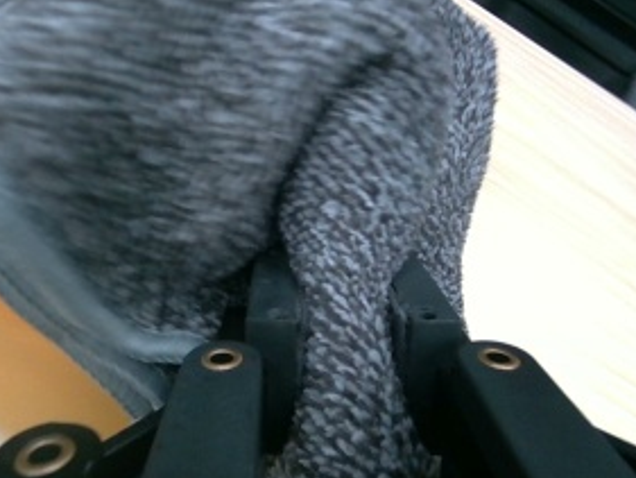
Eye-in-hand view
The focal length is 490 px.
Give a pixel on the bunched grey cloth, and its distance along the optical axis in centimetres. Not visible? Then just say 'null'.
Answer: (x=184, y=148), 9.0 centimetres
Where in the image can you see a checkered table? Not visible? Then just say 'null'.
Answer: null
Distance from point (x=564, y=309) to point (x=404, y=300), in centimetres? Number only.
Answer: 25.4
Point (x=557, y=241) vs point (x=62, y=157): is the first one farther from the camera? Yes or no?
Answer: yes
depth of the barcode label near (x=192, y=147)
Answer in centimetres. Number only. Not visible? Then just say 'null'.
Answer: null
